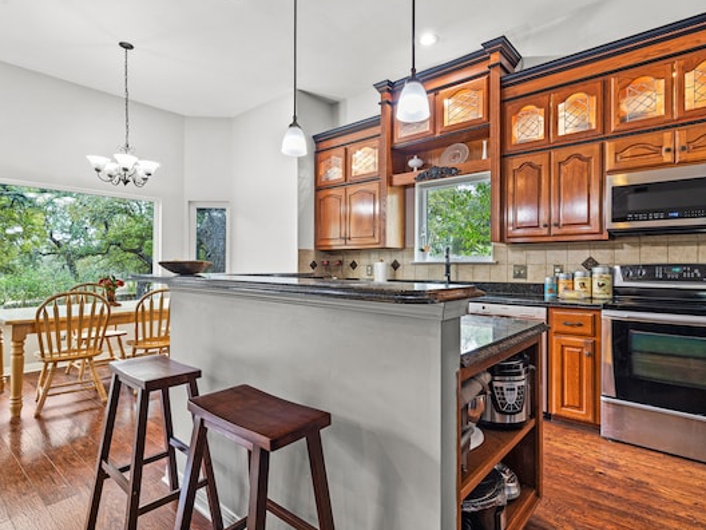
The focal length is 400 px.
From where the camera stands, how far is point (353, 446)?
1.28 m

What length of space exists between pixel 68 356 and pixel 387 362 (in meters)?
3.11

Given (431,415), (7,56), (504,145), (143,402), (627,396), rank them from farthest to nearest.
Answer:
1. (7,56)
2. (504,145)
3. (627,396)
4. (143,402)
5. (431,415)

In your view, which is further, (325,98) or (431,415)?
(325,98)

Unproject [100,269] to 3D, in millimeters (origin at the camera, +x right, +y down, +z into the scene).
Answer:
(-3044, 58, 4802)

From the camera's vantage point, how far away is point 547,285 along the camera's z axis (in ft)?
10.5

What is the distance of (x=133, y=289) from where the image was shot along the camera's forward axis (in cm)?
509

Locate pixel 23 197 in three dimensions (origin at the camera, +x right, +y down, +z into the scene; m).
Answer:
(-3.52, -0.72, 4.24)

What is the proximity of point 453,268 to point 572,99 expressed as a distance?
1733mm

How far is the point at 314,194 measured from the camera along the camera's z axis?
4.88 metres

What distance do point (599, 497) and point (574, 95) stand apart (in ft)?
8.66

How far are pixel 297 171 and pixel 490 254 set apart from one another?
7.81 ft

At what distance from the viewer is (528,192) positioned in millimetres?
3203

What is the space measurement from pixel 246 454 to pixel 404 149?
333 centimetres

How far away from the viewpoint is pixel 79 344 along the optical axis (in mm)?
3202

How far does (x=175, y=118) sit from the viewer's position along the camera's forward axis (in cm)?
539

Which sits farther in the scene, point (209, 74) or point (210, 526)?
point (209, 74)

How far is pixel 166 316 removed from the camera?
3.95 m

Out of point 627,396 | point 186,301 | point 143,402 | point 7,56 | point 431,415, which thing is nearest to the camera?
point 431,415

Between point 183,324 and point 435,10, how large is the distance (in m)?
2.99

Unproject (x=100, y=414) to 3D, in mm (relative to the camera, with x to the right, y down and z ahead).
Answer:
(-1933, 1144, 3040)

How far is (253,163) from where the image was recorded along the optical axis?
5.22 metres
